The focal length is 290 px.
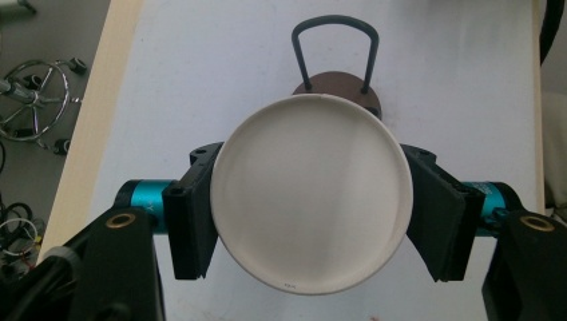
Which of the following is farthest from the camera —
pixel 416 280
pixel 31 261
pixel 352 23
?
pixel 31 261

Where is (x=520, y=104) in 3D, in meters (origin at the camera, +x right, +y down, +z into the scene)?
(0.256, -0.060, 0.311)

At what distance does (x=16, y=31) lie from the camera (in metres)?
1.303

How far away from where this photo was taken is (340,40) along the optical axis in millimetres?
358

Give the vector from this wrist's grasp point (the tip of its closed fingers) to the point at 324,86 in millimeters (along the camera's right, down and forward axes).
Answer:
(37, -94, 223)

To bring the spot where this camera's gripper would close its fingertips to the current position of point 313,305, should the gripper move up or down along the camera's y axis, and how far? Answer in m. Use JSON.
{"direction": "down", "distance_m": 0.145}

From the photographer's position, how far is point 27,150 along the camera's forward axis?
1180 millimetres

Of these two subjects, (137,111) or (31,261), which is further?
(31,261)

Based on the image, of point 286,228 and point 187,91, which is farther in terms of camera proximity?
point 187,91

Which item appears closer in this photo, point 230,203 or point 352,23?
point 230,203

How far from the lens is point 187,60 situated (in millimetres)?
387

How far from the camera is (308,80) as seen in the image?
321mm

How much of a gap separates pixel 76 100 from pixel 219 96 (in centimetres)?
108.8

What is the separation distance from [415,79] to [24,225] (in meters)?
1.433

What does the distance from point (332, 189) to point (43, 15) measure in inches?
69.46

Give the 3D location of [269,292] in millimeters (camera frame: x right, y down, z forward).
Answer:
(-15, 143, 313)

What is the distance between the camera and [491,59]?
325mm

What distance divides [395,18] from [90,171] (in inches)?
17.56

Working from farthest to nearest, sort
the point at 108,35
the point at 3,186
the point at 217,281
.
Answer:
the point at 3,186 > the point at 108,35 > the point at 217,281

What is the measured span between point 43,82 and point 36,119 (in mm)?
156

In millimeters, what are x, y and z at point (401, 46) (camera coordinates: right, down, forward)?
(141, -136, 344)

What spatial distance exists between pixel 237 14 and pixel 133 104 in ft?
0.610

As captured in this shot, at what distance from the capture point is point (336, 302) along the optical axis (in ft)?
0.986

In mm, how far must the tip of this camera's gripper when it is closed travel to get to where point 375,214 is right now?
39

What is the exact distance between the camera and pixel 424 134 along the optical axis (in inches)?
12.59

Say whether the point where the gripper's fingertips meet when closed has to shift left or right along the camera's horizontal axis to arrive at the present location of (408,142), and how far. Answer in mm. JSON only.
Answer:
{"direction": "right", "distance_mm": 129}

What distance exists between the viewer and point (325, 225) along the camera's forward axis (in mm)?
78
